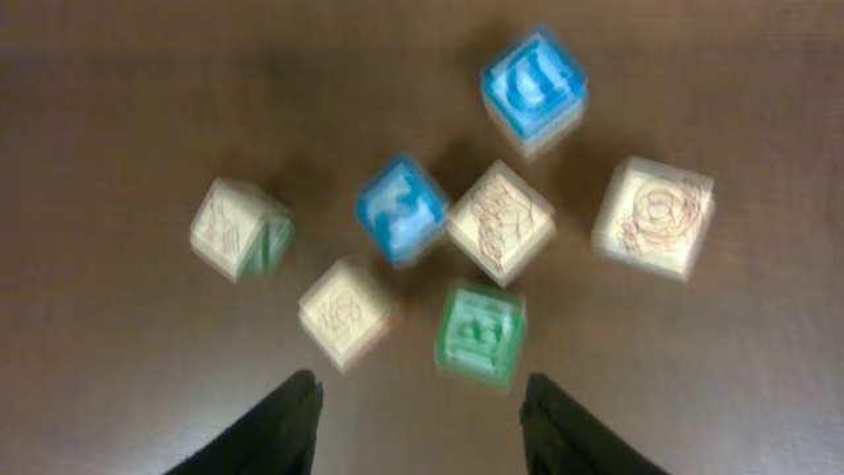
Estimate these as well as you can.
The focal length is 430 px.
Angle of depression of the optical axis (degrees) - 76°
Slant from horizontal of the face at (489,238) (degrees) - 3°
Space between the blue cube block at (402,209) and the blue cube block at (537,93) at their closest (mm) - 35 millimetres
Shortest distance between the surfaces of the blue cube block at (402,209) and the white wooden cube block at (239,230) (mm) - 46 millimetres
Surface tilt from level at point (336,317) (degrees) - 4°
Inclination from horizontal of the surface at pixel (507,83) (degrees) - 4°
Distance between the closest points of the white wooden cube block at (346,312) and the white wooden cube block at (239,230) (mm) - 32 millimetres
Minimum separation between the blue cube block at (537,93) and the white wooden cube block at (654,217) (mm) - 26 millimetres
